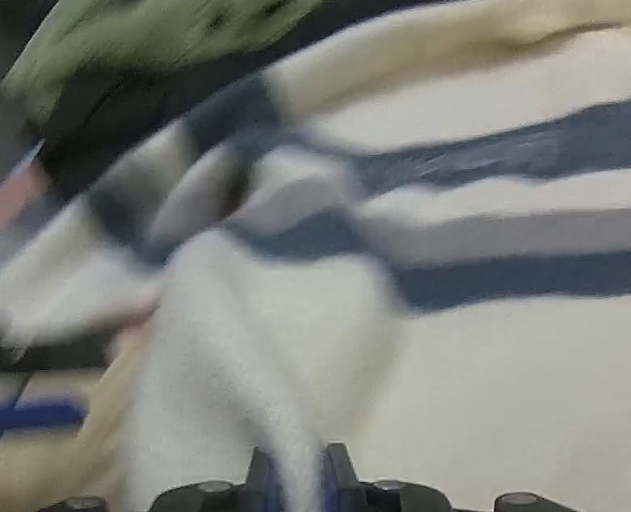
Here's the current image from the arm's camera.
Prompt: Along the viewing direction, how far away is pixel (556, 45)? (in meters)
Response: 0.446 meters.

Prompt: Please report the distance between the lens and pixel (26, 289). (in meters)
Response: 0.444 meters.

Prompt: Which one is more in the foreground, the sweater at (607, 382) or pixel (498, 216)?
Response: The sweater at (607, 382).

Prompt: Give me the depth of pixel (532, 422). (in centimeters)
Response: 20.8 centimeters.

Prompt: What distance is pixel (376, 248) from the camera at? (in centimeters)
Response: 31.8 centimeters.

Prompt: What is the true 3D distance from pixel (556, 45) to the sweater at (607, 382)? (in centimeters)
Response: 33.6 centimeters.

